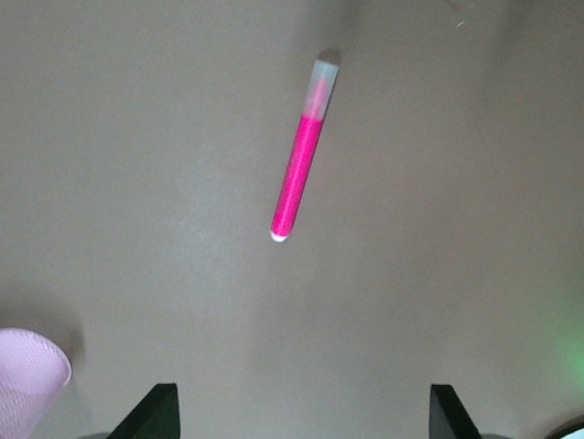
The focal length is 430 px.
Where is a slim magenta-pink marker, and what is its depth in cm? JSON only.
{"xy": [325, 71], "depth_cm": 28.0}
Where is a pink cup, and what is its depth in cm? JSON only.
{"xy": [22, 371], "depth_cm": 36.5}
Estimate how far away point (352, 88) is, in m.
0.288
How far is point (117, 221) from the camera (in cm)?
33.5
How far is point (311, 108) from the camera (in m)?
0.289
